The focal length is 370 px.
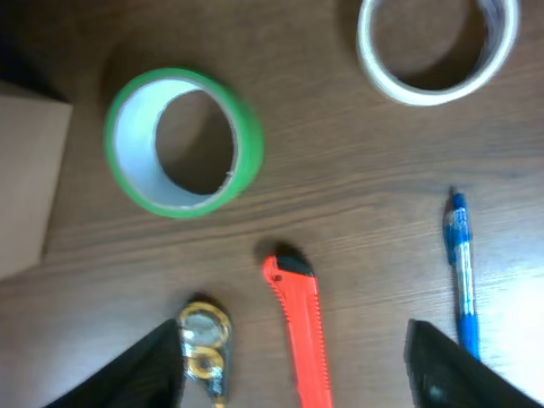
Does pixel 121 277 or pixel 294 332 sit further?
pixel 121 277

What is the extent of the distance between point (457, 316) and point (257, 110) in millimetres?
211

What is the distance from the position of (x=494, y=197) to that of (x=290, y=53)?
0.569ft

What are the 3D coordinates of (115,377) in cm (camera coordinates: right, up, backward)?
(-2.7, -3.0, -6.6)

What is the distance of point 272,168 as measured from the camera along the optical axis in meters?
0.268

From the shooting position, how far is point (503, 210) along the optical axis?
9.66 inches

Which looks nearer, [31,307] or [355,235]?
[355,235]

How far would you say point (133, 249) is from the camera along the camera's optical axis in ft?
0.980

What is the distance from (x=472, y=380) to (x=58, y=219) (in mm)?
319

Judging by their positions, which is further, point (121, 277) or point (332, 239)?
point (121, 277)

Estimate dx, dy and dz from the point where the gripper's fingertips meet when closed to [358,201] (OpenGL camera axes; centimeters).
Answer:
(5.6, 3.7, -16.7)

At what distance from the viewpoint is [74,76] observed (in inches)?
11.06

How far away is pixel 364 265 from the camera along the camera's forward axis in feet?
0.884

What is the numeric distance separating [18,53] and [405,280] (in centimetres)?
33.3

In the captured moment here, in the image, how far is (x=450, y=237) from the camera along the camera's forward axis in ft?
0.825

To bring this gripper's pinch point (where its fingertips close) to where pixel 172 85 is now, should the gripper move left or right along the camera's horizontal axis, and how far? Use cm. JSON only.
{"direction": "left", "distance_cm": 6.9}

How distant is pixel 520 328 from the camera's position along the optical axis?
258mm

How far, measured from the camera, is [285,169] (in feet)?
0.874

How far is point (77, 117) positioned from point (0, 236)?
0.322ft

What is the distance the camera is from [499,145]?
23.9 cm

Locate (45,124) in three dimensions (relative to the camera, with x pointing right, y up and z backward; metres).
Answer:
(-0.157, 0.056, -0.267)

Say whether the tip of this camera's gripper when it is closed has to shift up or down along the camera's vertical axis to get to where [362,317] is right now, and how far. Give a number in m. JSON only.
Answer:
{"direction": "down", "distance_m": 0.053}

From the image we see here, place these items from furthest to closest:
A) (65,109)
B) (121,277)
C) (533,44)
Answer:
(121,277), (65,109), (533,44)

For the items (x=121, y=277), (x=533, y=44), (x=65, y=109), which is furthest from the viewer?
(x=121, y=277)

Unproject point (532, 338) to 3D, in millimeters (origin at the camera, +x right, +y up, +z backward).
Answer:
(193, -100, -258)

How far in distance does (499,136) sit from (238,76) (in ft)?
0.603

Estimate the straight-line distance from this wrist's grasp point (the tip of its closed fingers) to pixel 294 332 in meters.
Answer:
0.193
